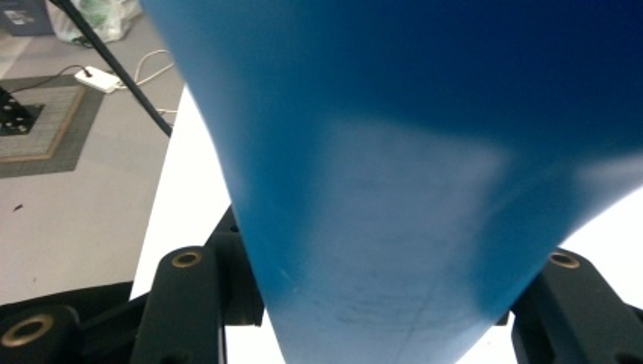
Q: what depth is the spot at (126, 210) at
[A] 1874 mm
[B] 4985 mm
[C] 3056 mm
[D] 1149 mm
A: D
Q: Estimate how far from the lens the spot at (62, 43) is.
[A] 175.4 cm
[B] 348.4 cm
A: A
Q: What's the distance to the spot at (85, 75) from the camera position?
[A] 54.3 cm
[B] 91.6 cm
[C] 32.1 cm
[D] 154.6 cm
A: D
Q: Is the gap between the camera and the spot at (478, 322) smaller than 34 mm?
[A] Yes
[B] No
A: B
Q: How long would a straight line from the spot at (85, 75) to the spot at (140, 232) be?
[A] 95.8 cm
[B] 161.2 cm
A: A
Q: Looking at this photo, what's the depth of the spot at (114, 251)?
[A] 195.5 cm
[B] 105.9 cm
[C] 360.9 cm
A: B
